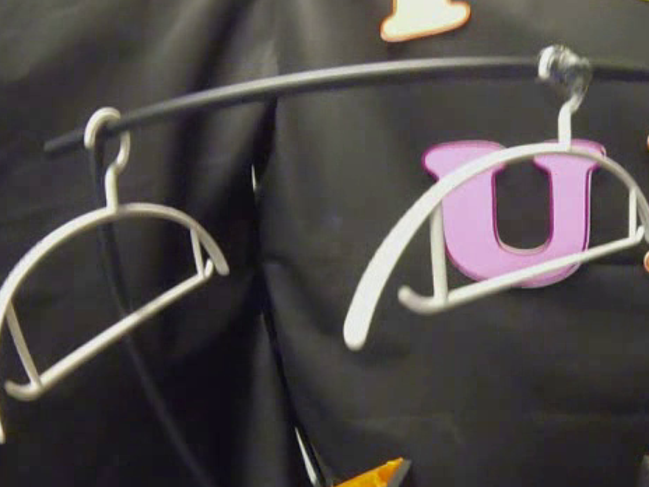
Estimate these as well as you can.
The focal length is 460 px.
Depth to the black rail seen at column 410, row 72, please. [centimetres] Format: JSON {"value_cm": 29.1}
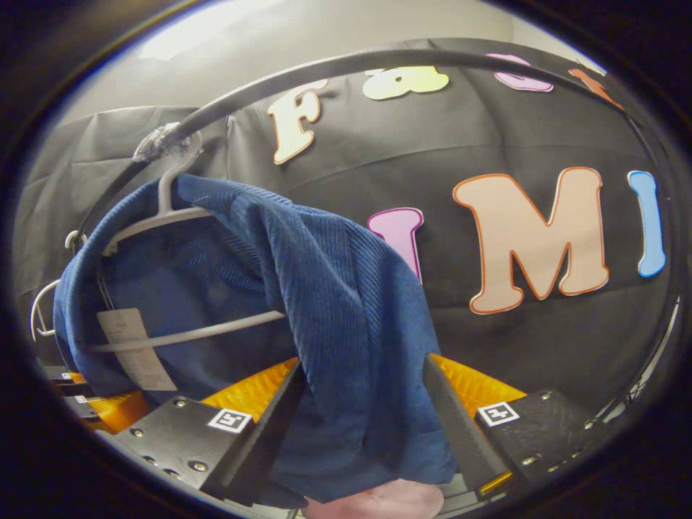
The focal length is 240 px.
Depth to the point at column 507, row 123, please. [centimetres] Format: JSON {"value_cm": 31.9}
